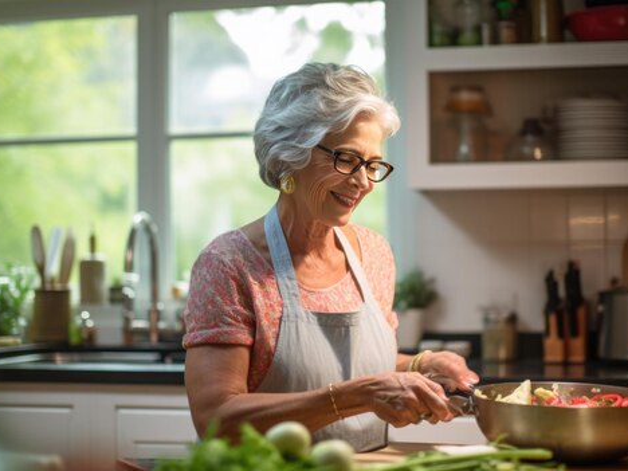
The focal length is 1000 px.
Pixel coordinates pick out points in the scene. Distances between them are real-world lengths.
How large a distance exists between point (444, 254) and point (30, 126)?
5.88 ft

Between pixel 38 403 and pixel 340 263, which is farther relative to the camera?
pixel 38 403

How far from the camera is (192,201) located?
3.94 m

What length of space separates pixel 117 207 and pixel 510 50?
1.68 meters

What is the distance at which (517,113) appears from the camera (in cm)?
332

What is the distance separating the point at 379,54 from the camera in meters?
3.77

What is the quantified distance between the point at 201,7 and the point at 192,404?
2.40 metres

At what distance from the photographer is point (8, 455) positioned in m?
0.54

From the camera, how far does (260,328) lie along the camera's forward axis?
1.95m

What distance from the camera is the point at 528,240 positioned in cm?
354

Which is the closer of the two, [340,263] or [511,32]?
[340,263]

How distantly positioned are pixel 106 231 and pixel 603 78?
2.00 m

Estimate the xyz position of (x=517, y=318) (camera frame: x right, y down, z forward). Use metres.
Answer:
(0.72, 0.29, 3.54)

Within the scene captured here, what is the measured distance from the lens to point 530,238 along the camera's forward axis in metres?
3.54

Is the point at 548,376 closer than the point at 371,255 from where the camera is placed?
No

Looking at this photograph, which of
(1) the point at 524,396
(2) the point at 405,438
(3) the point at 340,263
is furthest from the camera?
(2) the point at 405,438

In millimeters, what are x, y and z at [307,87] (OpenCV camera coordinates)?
(-12, -291, 1976)

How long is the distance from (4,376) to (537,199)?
1894 mm

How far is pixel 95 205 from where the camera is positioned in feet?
13.2

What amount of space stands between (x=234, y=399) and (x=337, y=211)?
0.45m

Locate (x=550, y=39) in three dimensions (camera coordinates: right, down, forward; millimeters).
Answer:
(773, -639, 3269)

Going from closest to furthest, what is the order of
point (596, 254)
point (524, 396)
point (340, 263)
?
point (524, 396) → point (340, 263) → point (596, 254)

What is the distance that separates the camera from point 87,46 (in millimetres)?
4010
